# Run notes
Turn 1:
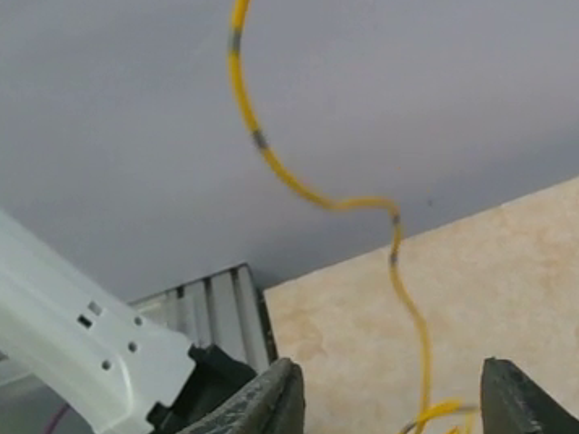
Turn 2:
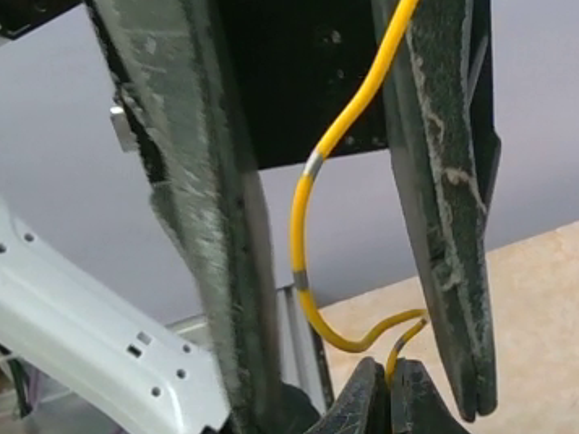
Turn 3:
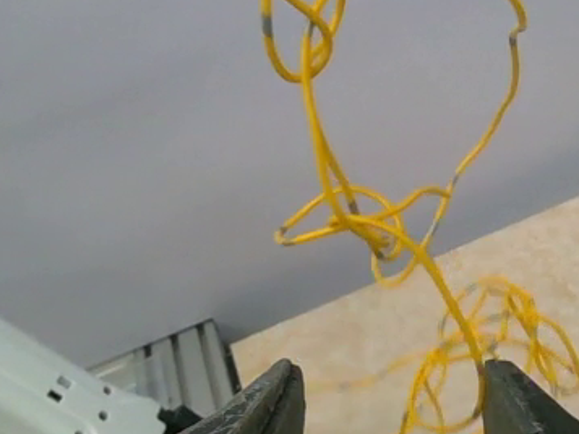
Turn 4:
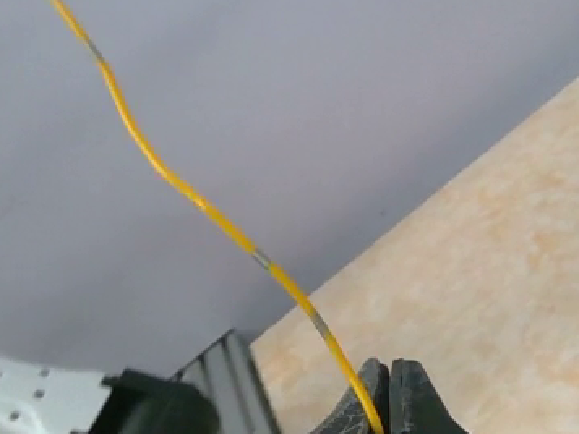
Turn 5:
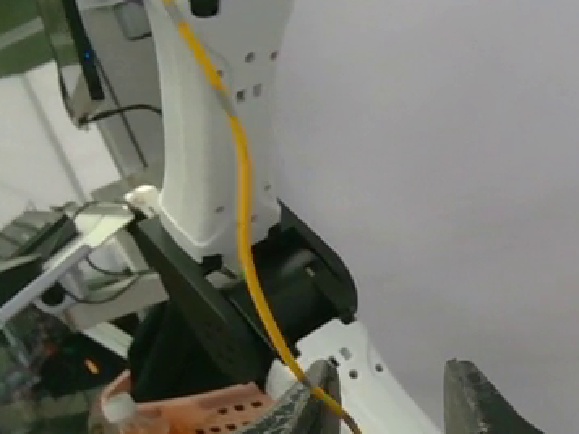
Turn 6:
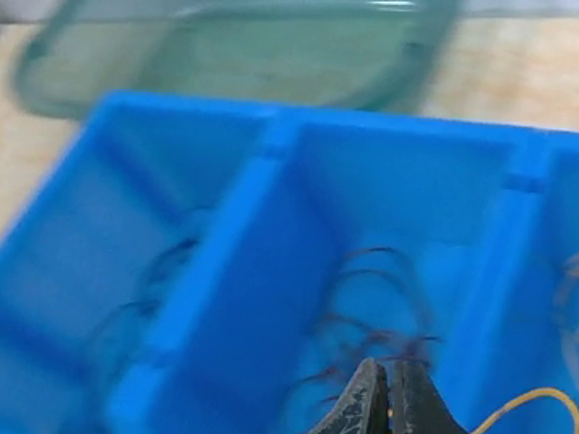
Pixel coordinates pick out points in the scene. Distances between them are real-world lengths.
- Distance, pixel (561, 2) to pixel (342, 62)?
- 19.2 centimetres
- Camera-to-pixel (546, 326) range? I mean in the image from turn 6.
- 36.8 centimetres
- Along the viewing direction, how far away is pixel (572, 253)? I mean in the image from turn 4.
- 51.6 centimetres
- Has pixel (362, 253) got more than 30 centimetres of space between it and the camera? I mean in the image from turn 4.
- yes
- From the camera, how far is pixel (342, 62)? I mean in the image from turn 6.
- 62.0 centimetres
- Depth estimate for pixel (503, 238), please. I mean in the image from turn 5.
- 63.5 centimetres
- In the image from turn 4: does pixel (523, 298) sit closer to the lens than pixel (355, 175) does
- yes
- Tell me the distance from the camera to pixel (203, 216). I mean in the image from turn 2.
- 9.9 centimetres
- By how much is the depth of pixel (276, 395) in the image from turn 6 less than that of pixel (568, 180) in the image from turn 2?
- 30.1 centimetres
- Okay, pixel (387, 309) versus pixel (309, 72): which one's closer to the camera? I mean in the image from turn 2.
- pixel (309, 72)
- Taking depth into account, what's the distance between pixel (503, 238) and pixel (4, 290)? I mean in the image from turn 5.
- 41.6 centimetres
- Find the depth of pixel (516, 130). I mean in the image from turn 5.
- 59.8 centimetres
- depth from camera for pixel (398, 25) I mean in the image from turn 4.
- 73.7 centimetres
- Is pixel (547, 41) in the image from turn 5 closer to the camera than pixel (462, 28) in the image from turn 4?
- yes
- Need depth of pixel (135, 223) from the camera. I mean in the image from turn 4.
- 74.3 centimetres
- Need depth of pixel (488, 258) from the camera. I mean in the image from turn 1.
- 66.3 centimetres
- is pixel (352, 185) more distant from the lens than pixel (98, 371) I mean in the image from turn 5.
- no
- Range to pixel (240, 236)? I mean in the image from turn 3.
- 75.6 centimetres
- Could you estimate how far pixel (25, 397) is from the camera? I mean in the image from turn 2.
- 74.6 centimetres
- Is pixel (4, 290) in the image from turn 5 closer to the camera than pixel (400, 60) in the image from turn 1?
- yes
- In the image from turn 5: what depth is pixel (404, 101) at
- 63.6 centimetres
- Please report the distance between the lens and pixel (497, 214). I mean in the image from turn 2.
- 75.1 centimetres
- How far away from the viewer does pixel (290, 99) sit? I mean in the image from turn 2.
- 15.2 centimetres
